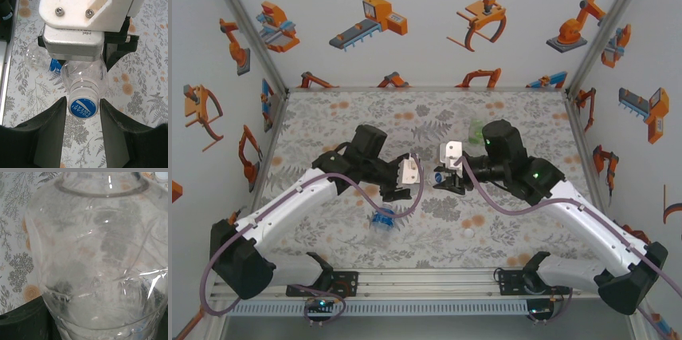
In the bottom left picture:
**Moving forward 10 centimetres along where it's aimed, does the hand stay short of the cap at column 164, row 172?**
Yes

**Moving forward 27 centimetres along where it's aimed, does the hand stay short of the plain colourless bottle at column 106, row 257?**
No

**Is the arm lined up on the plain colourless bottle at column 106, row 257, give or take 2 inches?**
No

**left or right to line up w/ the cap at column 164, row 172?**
Right

